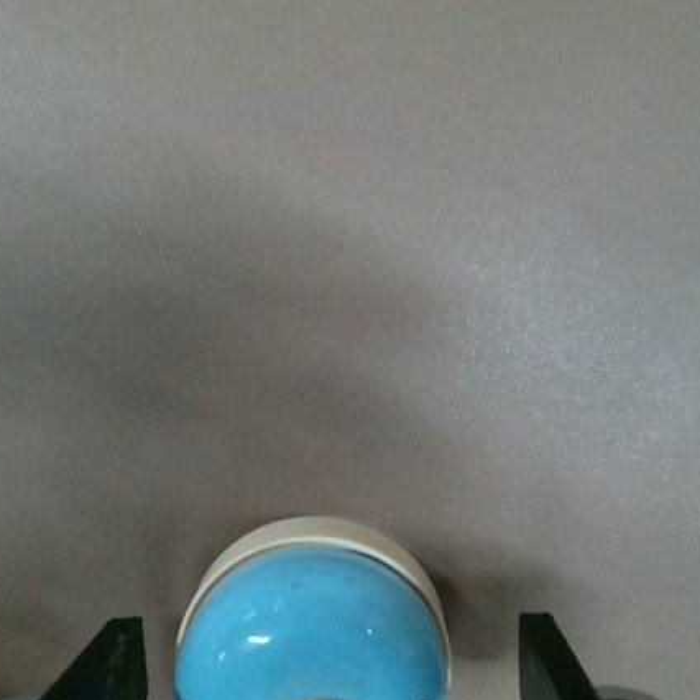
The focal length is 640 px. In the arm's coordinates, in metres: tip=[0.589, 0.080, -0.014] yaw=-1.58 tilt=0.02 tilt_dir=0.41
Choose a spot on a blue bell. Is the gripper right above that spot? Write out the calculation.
Blue bell: at (313, 658)
Where the gripper would land: (331, 626)
Offset right in the picture ≈ 0.000 m
Offset up in the picture ≈ 0.015 m (as if seen from straight overhead; perspective puts the point's pixel below the landing spot)
Picture right, in the arm's axes = (cos(yaw), sin(yaw)) = (cos(-1.58), sin(-1.58)) = (-0.009, -1.000)
Picture up, in the arm's axes = (-sin(yaw), cos(yaw)) = (1.000, -0.009)
Move = offset right * picture right + offset up * picture up = 0.000 * (-0.009, -1.000) + 0.015 * (1.000, -0.009) = (0.015, 0.000) m
Target = tip + move = (0.589, 0.080) + (0.015, 0.000) = (0.604, 0.080) m
Length of the move = sqrt(0.015^2 + 0.000^2) = 0.015 m
Lined up (within 0.02 m)? 0.015 < 0.02, so yes
